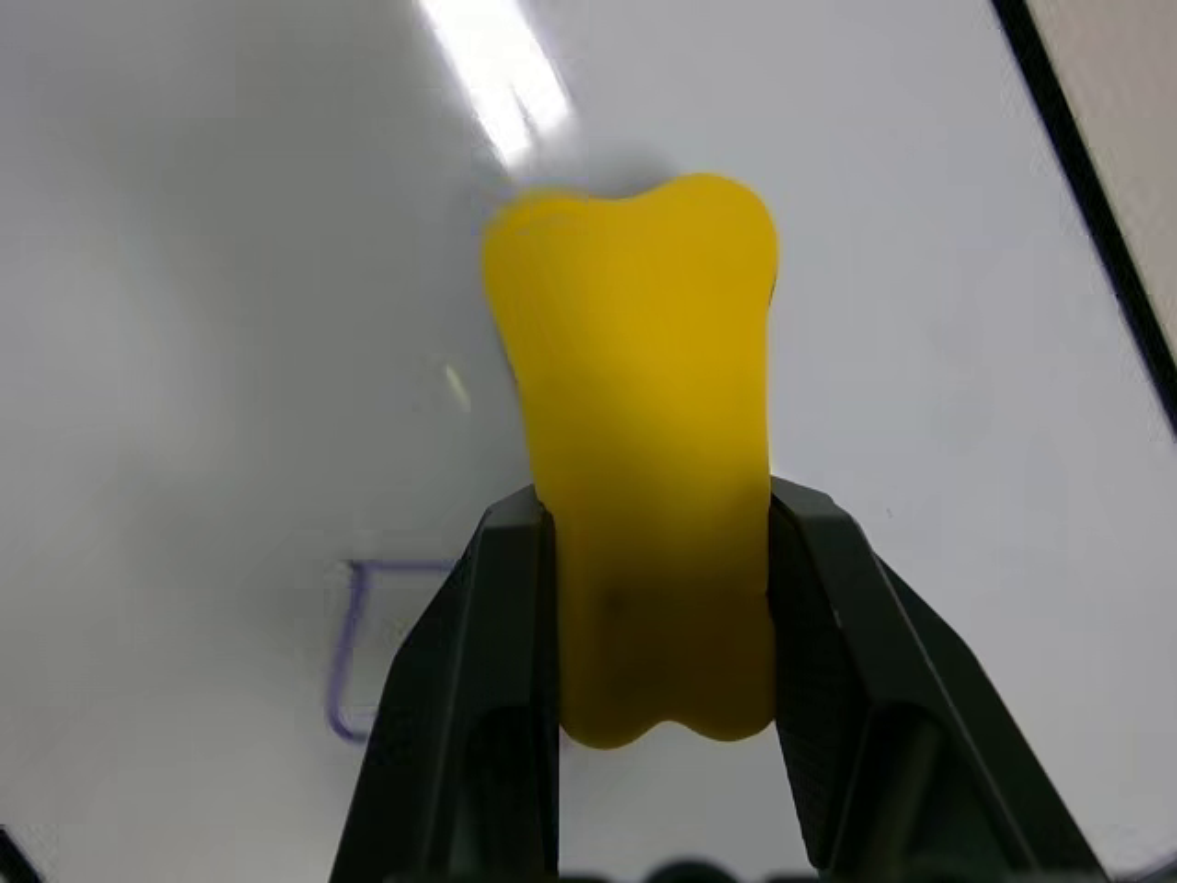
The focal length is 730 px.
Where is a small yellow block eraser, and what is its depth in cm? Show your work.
Location: (628, 302)
Edges: (626, 199), (658, 721)
Size in pixels = √((658 - 626)² + (721 - 199)²) = 523 px
Real size ≈ 5.9 cm
Distance = focal length × real size / size in pixels = 730 × 5.9 / 523 = 8.2 cm
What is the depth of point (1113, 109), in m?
0.108
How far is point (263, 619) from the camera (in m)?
0.112
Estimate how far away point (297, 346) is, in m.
0.105
